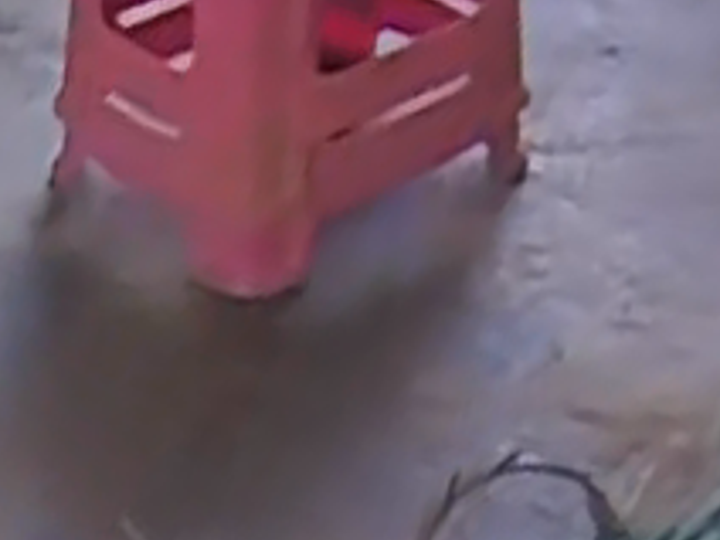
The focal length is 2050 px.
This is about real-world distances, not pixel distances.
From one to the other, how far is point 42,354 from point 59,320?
0.04 meters

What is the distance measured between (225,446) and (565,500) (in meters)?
0.71

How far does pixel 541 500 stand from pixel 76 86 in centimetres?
100.1

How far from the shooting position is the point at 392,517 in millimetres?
1664

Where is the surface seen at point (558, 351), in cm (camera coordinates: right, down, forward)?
(15.5, 6.4, 164.0)

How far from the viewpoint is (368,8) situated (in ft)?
6.71

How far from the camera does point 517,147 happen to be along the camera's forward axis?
1.93 m

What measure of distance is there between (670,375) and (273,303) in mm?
331

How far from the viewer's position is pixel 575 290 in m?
1.80

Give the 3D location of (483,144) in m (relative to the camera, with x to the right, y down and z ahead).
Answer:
(0.111, -0.114, 1.874)

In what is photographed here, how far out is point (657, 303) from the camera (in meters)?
1.82

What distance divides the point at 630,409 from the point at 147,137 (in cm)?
46.0

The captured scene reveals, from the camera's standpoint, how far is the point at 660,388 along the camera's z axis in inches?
65.58

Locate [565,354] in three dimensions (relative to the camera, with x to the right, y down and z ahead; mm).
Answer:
(160, 66, 1641)

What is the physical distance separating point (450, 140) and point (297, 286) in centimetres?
19.3

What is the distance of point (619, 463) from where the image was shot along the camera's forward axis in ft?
5.29

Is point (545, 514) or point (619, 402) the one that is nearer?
point (545, 514)

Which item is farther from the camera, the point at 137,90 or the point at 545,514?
the point at 137,90

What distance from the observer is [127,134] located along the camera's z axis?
1.80 m

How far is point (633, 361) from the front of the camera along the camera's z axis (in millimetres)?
1694

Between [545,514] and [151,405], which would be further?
[151,405]
